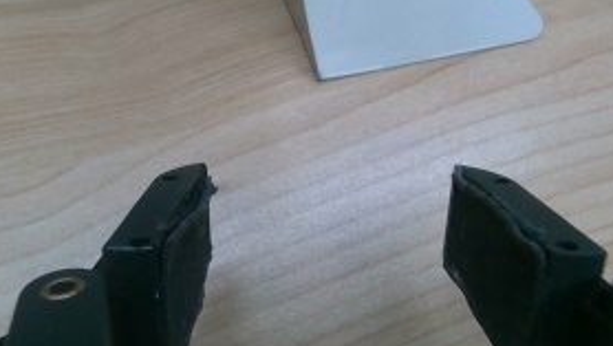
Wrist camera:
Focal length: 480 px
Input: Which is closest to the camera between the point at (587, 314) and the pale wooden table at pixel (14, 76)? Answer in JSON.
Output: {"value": "point at (587, 314)"}
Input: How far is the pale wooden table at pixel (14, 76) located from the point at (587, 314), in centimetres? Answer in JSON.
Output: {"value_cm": 15.6}
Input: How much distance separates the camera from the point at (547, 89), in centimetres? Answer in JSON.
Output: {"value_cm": 15.5}
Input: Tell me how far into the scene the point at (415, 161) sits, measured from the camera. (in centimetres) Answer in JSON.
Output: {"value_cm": 13.7}
